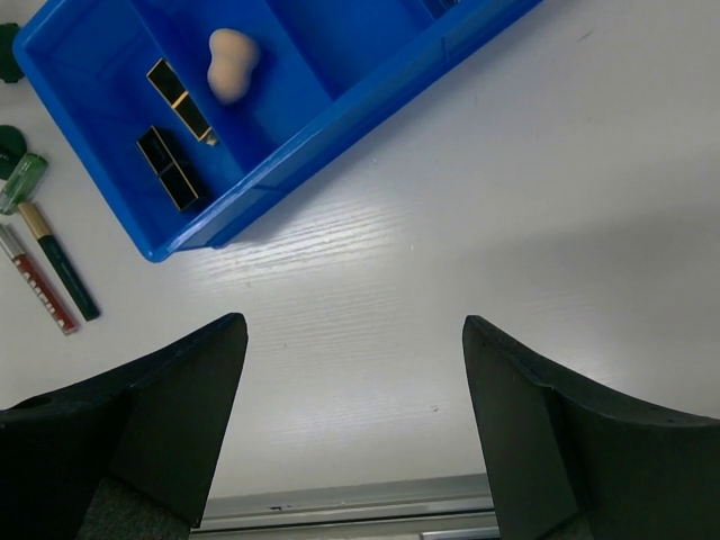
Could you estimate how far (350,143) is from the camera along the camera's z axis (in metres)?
0.35

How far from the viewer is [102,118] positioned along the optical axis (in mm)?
352

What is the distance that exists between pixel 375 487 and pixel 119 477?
0.36 meters

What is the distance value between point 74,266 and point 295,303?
9.15 inches

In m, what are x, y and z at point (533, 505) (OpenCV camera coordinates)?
(0.032, 0.047, 0.086)

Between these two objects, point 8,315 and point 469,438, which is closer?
point 469,438

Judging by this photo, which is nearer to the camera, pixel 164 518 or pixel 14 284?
pixel 164 518

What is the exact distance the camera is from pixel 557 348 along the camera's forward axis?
0.34 m

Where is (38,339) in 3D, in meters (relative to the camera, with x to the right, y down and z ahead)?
(-0.342, 0.075, 0.450)

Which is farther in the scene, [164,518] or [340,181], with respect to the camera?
[340,181]

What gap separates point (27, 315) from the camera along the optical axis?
45.0cm

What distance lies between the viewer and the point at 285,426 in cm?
40.2

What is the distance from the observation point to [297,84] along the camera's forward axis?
35.8cm

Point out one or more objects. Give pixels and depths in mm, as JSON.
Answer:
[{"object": "sponge", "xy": [233, 62], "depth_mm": 335}, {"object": "tray", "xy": [338, 101], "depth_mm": 273}, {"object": "pencils", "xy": [62, 266], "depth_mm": 424}]

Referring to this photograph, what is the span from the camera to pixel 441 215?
0.35 m

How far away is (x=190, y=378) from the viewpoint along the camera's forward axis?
0.10 m

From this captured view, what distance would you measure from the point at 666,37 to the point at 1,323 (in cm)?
65.1

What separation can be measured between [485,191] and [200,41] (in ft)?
0.88
